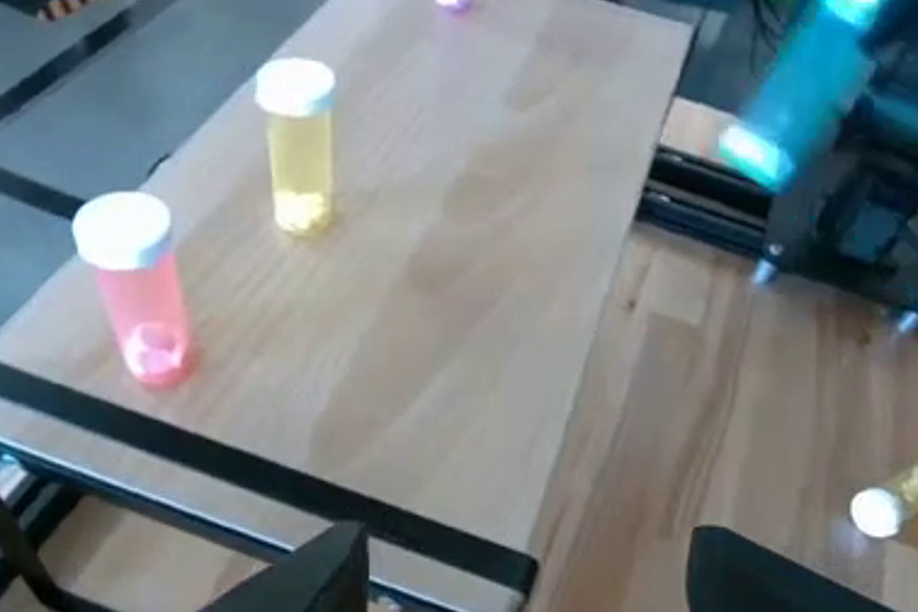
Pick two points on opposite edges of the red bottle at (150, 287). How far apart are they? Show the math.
True span ≈ 2.3 cm
Endpoints: (100, 296), (179, 282)
Span in the image = √((179 - 100)² + (296 - 282)²) = 80 px
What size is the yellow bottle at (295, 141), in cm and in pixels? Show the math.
True span ≈ 6.7 cm
Endpoints: (295, 57), (295, 234)
Span in the image = 234 - 57 = 177 px
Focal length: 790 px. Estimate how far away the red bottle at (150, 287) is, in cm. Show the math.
Distance from the camera = focal length · true span / span in the image = 790 · 2.3 / 80 = 22.7 cm
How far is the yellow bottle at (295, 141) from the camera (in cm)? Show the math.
Distance from the camera = focal length · true span / span in the image = 790 · 6.7 / 177 = 29.9 cm
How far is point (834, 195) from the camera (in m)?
0.56
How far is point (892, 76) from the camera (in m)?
0.48
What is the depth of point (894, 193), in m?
0.51
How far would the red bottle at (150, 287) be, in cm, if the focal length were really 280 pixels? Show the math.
Distance from the camera = focal length · true span / span in the image = 280 · 2.3 / 80 = 8.1 cm
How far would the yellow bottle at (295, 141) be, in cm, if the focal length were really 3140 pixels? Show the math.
Distance from the camera = focal length · true span / span in the image = 3140 · 6.7 / 177 = 118.9 cm
